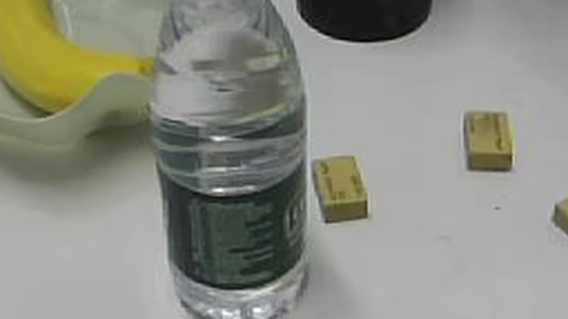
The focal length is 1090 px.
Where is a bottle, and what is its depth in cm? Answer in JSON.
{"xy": [228, 139], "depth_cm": 38.0}
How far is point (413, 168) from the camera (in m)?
0.53
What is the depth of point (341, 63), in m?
0.58
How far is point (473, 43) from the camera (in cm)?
59.9
